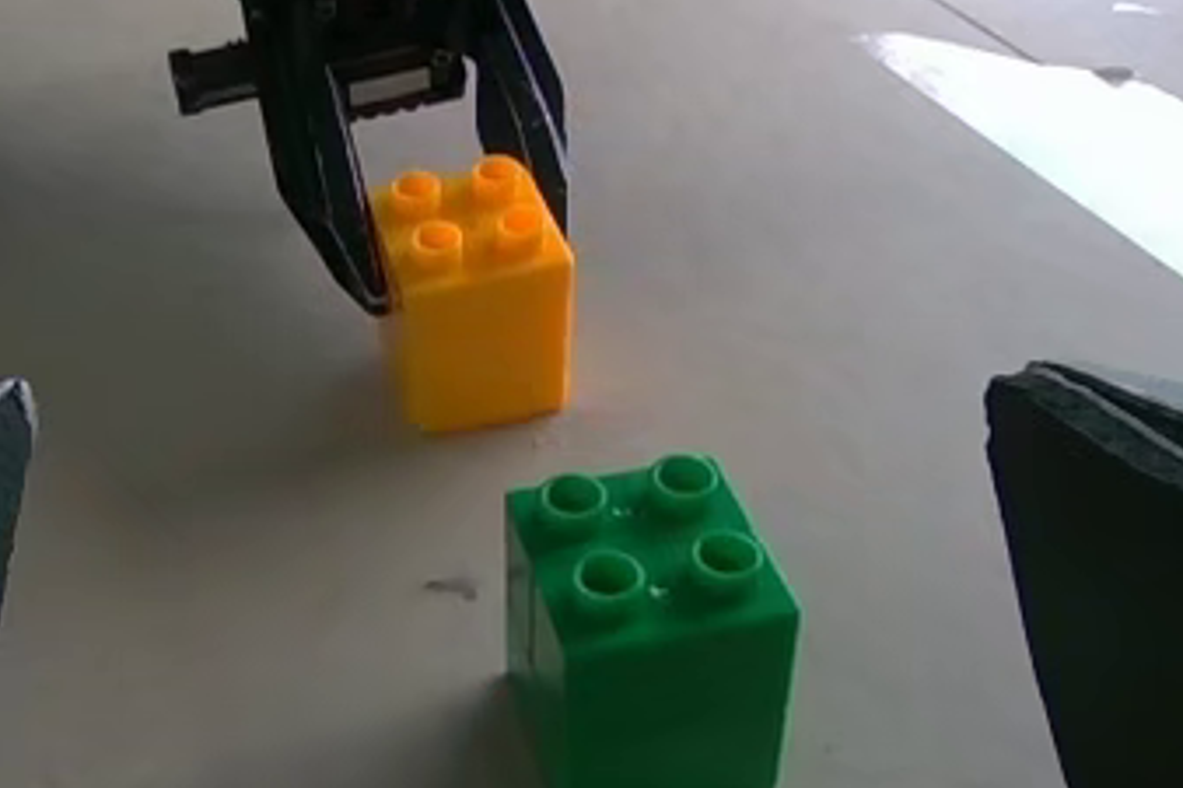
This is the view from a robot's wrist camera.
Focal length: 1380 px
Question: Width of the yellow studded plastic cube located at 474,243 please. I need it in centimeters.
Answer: 3.2

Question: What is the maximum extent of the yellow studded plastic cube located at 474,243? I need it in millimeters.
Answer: 48

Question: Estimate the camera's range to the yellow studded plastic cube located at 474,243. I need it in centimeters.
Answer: 25.3

